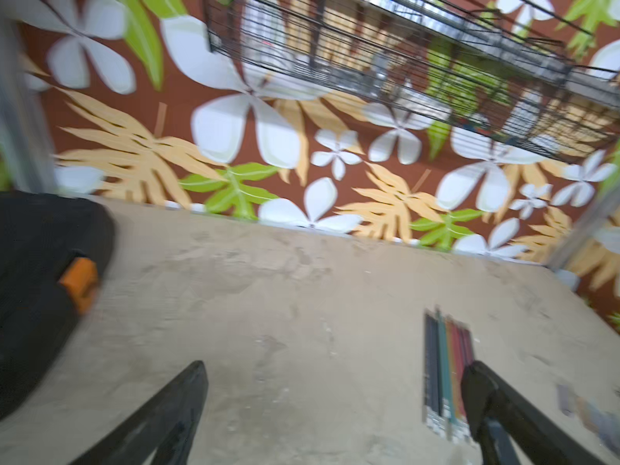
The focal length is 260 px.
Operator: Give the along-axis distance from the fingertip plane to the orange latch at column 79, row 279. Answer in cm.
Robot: Roughly 16 cm ahead of the tips.
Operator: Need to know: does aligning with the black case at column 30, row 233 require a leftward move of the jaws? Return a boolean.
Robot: true
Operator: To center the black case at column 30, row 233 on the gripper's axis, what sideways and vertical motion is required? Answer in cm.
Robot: Aligning the claw with the black case at column 30, row 233 in gripper coordinates takes 34 cm to the left and 4 cm down.
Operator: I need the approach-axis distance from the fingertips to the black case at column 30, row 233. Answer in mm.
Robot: Looks like 191 mm.
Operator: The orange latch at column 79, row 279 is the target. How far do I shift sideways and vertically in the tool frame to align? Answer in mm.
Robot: Shift 276 mm to the left and 83 mm down.
